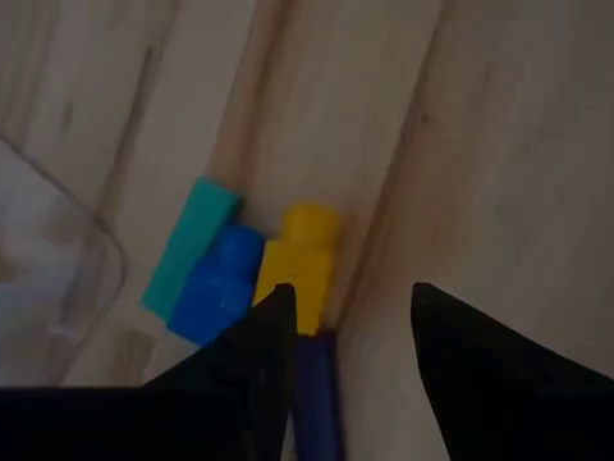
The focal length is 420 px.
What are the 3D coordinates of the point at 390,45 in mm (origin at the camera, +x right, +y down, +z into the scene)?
(43, -94, 209)

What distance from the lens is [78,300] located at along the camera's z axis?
0.245 m

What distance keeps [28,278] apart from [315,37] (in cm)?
21.6

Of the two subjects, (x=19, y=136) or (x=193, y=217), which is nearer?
(x=193, y=217)

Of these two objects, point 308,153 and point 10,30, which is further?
point 10,30

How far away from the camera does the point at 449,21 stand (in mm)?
204

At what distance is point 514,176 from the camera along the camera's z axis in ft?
0.656

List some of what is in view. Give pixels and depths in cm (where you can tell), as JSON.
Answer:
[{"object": "small yellow plastic brick", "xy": [298, 261], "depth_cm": 19.0}, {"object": "clear plastic bin", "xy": [13, 243]}]

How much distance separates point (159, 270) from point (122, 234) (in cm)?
4.0

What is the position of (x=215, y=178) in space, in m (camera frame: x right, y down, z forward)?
(-0.050, -0.028, 0.228)

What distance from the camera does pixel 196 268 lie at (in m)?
0.201

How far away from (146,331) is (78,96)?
0.140 meters

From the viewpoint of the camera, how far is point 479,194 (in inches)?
8.00

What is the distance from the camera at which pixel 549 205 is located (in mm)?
197

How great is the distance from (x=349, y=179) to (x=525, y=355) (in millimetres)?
156

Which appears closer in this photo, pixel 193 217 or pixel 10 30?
pixel 193 217

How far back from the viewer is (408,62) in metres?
0.208

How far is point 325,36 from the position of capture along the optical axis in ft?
0.705
